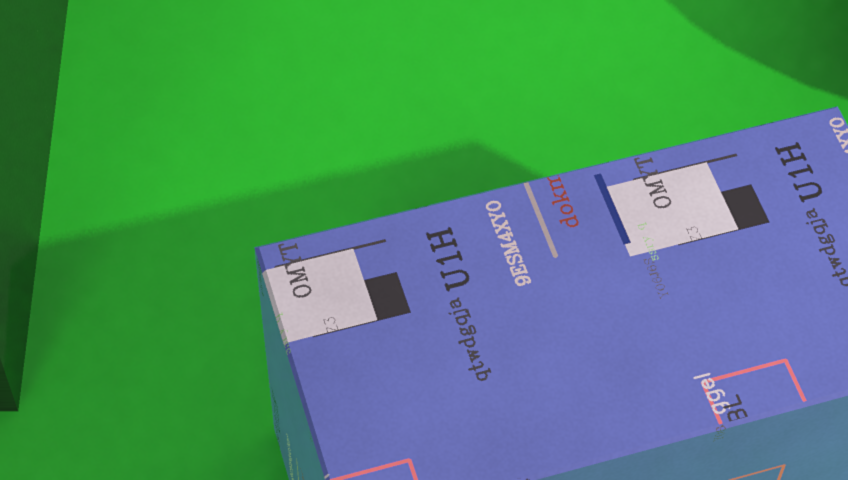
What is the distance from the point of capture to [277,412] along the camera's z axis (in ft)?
1.353

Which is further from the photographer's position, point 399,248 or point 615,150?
point 615,150

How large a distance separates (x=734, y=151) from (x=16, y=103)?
0.163 m

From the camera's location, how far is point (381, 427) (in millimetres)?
348

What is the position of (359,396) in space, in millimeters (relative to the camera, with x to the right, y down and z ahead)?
(-12, 29, 352)

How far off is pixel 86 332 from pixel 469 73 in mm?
120

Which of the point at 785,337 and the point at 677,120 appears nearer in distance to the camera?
the point at 785,337

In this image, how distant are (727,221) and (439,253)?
0.057 metres

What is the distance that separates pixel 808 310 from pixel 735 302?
14 mm

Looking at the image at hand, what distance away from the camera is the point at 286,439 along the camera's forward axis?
40.6 cm

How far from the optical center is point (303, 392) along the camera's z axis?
352 millimetres

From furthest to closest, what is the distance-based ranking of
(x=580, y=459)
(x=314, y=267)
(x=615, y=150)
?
(x=615, y=150), (x=314, y=267), (x=580, y=459)

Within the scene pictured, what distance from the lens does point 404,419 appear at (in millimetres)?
349

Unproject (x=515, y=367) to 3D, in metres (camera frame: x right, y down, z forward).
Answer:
(0.017, 0.024, 0.356)

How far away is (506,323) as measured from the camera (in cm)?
36.1

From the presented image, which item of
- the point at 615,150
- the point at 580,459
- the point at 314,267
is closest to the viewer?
the point at 580,459

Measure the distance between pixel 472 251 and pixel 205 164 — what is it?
124 mm

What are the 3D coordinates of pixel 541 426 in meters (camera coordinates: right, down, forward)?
(0.021, 0.034, 0.349)

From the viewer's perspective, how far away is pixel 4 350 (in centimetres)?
42.0

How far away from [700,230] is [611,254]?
0.019 meters

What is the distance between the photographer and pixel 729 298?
36.5 centimetres

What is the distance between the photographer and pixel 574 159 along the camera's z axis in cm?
47.7
